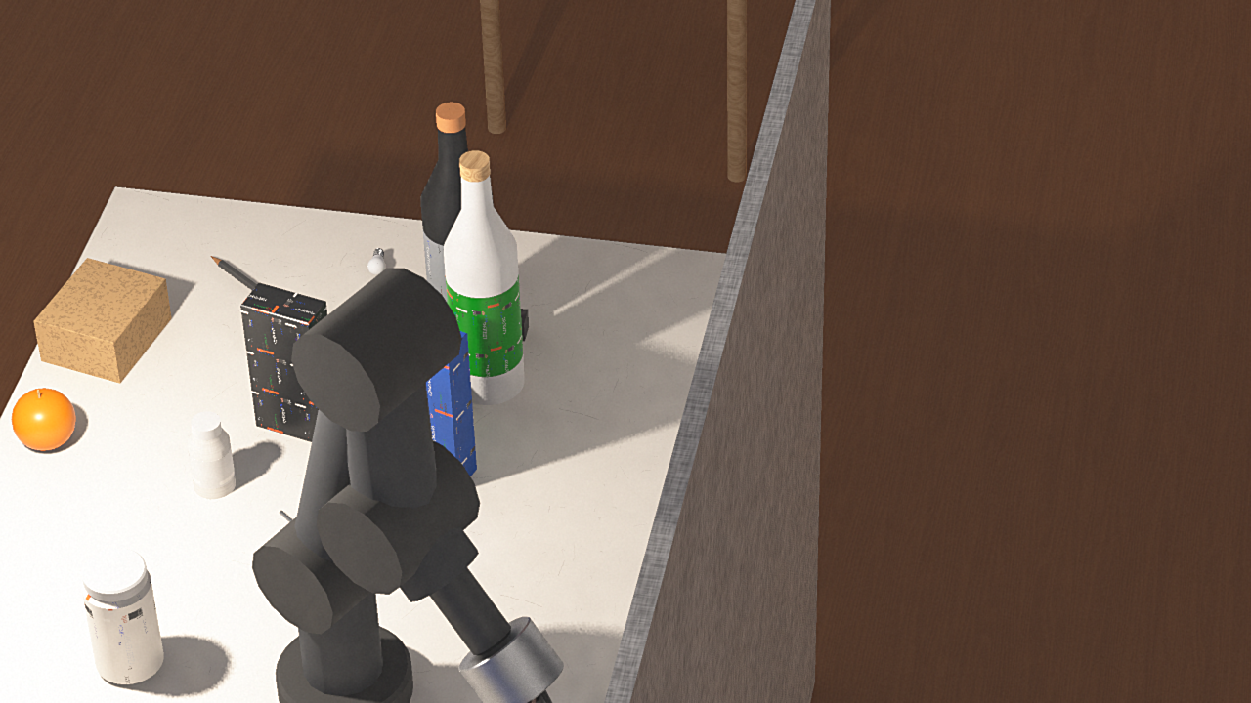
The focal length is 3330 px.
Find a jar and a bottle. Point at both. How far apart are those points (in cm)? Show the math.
Jar: pixel (121, 616), depth ≈ 317.4 cm
Bottle: pixel (485, 287), depth ≈ 342.7 cm
Gap in the image plane ≈ 46.3 cm
Depth gap = 342.7 − 317.4 = 25.3 cm
Total distance = √(gap in the image plane² + depth gap²) = √(46.3² + 25.3²) = 52.8 cm
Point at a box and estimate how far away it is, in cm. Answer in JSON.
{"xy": [272, 357], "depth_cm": 343.7}
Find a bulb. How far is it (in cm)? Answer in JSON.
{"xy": [376, 262], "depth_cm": 368.8}
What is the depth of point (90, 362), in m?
3.57
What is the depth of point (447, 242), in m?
3.43
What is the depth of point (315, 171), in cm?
495.7
